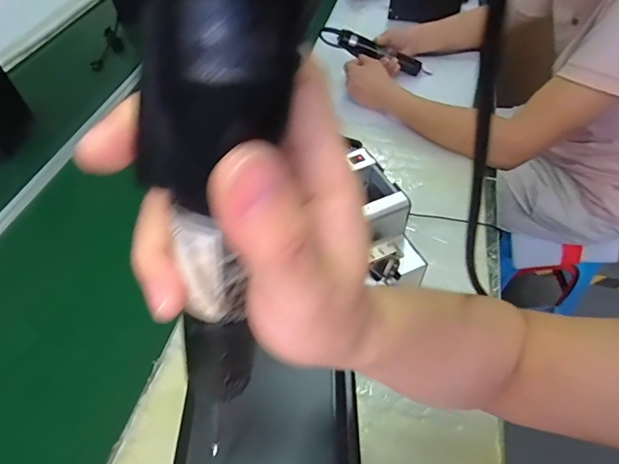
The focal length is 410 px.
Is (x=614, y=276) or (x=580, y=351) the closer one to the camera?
(x=580, y=351)

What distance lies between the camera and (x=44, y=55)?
2.424 ft

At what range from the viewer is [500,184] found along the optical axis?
3.067 ft

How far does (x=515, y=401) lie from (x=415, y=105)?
0.607 meters

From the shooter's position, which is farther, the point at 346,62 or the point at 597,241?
the point at 597,241

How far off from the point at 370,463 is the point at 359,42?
831 mm

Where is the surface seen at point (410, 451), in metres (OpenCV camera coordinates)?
(0.113, 0.248, 0.481)

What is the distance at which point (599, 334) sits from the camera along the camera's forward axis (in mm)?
313

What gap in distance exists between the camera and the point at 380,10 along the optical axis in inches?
46.01

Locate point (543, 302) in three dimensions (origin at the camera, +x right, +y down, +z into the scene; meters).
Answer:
(0.765, 0.232, 1.436)

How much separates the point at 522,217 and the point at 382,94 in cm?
43.9

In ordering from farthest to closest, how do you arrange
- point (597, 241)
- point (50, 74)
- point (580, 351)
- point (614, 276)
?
point (614, 276) > point (597, 241) > point (50, 74) > point (580, 351)

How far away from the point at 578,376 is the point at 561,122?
2.055ft

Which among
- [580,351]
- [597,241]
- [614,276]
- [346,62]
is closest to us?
[580,351]

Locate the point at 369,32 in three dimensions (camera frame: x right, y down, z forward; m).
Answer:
(0.178, -0.603, 1.270)

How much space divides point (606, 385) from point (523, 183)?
2.282 ft

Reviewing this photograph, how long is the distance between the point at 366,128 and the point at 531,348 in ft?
2.125

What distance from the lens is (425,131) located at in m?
0.833

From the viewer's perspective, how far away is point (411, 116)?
83.1 cm

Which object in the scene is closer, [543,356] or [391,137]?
[543,356]

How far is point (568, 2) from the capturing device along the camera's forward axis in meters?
0.771

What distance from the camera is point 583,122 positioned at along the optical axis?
79.9cm

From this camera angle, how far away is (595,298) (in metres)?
1.490
